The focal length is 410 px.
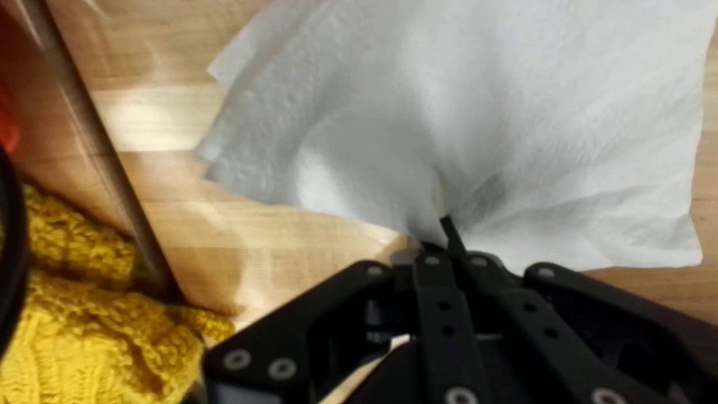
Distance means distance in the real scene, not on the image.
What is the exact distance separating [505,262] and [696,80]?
0.085m

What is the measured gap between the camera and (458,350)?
0.267 feet

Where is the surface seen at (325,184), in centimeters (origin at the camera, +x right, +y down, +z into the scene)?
(-1.2, -0.6, 14.7)

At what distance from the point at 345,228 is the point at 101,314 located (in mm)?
111

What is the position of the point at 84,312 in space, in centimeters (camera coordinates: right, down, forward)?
(-11.7, 4.7, 17.5)

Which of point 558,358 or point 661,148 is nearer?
point 558,358

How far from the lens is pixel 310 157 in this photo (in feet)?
0.480

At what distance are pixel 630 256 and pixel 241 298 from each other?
0.178 meters

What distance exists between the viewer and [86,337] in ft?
0.564

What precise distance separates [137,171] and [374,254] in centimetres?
11.1

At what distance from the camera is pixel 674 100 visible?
0.424 feet

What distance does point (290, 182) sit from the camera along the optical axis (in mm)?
152

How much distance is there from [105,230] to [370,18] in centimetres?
15.7

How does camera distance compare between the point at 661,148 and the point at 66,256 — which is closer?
the point at 661,148

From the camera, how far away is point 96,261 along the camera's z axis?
0.188 m

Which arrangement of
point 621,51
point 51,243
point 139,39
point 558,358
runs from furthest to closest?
1. point 51,243
2. point 139,39
3. point 621,51
4. point 558,358

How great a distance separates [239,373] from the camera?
8.2 cm

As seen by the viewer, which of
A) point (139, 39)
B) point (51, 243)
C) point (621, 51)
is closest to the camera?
point (621, 51)

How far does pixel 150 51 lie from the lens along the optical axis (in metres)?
0.148

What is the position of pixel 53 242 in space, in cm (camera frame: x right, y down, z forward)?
(-13.6, 1.8, 18.2)

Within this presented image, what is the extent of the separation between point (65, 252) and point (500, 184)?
0.619 feet

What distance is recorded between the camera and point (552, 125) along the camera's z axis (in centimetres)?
13.6

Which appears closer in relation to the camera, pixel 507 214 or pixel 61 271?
pixel 507 214
